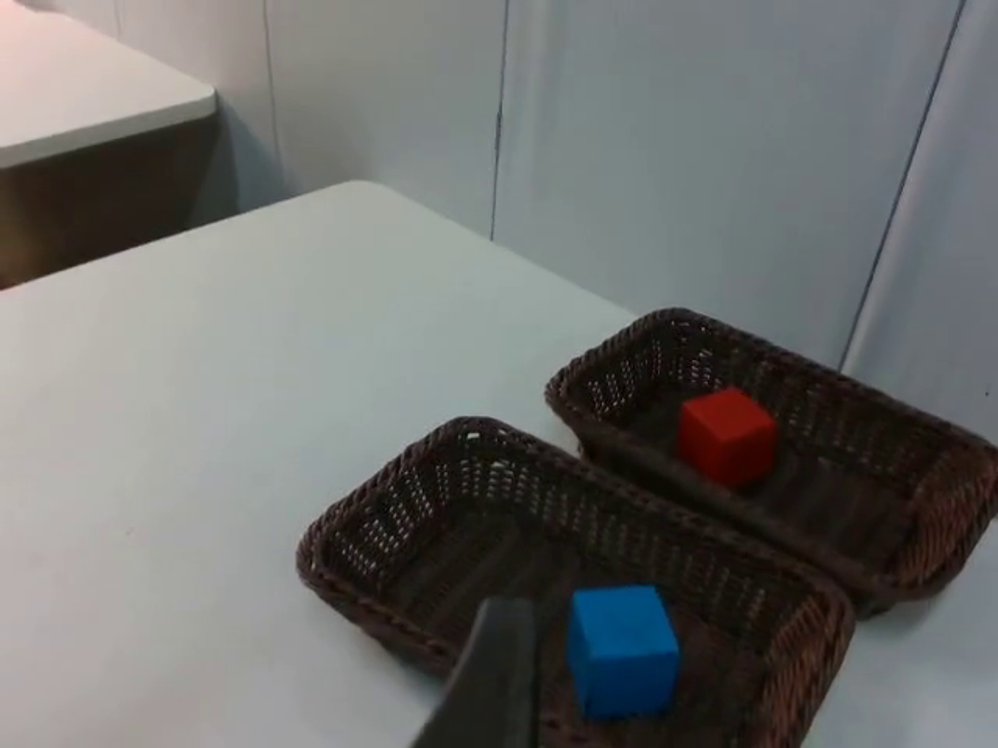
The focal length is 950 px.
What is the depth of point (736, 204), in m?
0.791
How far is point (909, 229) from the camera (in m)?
0.698
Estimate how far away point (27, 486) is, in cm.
67.9
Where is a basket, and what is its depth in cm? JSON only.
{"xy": [484, 513], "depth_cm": 66.2}
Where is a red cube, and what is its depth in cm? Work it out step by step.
Position in the image: (725, 429)
Opposite edges: (678, 431), (775, 443)
Span in the image = √((775 − 678)² + (443 − 431)²) = 98 px
Actual span ≈ 6.9 cm
Distance = focal length × actual span / span in the image = 950 × 6.9 / 98 = 66.9 cm
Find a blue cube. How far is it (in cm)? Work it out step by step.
Position in the image: (621, 638)
Opposite edges: (617, 588), (629, 716)
Span in the image = √((629 − 617)² + (716 − 588)²) = 129 px
Actual span ≈ 7.0 cm
Distance = focal length × actual span / span in the image = 950 × 7.0 / 129 = 51.6 cm
